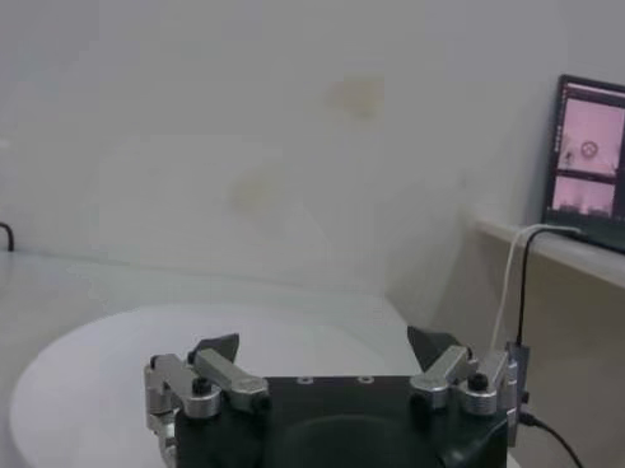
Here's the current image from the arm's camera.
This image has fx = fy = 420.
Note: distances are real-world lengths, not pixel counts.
From the point at <265, 84> to the point at <298, 178> it is 155 mm.
The distance from the camera to the point at <484, 163> is 724 mm.
The point at <589, 141> sits 714 mm from the camera.
